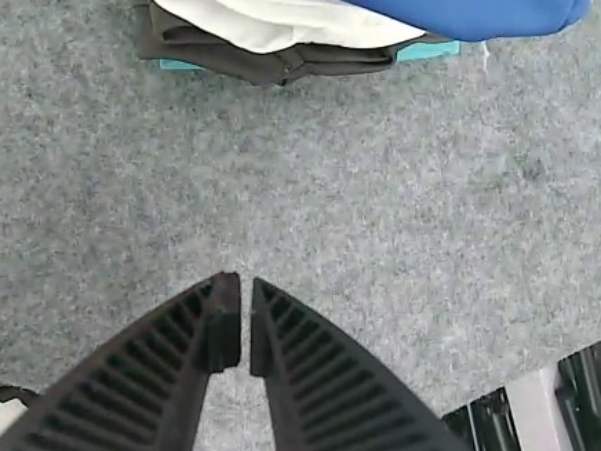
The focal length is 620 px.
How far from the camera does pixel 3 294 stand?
243 millimetres

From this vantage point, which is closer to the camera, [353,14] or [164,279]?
[353,14]

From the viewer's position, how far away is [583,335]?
0.339 metres

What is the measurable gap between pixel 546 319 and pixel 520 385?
2.696 ft

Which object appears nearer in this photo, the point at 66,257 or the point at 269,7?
the point at 269,7

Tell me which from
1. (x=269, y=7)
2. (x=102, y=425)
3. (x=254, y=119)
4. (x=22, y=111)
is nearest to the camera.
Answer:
(x=102, y=425)

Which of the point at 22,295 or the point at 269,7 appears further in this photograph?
the point at 22,295

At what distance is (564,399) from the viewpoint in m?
1.024

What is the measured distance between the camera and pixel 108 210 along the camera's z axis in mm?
253

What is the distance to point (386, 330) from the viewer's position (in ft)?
0.989

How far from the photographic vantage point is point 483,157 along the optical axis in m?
0.309

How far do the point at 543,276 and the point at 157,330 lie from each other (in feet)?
0.862

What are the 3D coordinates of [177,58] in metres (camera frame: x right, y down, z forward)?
(-0.045, -0.061, 0.224)

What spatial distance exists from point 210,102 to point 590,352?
0.936 meters

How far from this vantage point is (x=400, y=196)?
29.6cm

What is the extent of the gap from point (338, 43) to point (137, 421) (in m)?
0.171

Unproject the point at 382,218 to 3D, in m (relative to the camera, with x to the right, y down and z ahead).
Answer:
(0.039, -0.003, 0.294)

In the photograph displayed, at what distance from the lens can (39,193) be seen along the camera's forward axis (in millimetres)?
244

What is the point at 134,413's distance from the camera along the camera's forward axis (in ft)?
0.302

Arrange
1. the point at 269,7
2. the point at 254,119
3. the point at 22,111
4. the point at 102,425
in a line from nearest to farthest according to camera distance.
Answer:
the point at 102,425 → the point at 269,7 → the point at 22,111 → the point at 254,119

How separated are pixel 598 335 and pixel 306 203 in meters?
0.182

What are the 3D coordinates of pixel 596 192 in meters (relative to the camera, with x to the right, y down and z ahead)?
(0.156, -0.018, 0.334)

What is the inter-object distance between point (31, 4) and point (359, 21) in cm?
12.7
